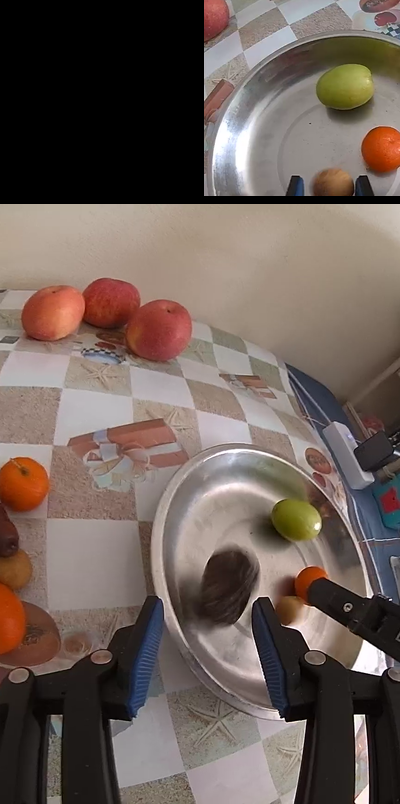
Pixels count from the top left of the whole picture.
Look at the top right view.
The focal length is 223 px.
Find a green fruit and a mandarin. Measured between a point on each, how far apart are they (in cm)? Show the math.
Green fruit: at (345, 86), depth: about 17.8 cm
Mandarin: at (384, 148), depth: about 15.7 cm
Difference across the image: about 5.5 cm
Depth difference = 17.8 - 15.7 = 2.1 cm
Straight-line distance = sqrt(difference across the image^2 + depth difference^2) = sqrt(5.5^2 + 2.1^2) = 5.9 cm
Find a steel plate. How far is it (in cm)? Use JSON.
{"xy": [241, 108], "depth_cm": 20.7}
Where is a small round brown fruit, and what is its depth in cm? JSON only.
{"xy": [334, 188], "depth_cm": 11.5}
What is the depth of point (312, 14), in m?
0.250
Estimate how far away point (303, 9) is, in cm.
25.8
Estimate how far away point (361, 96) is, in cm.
17.9
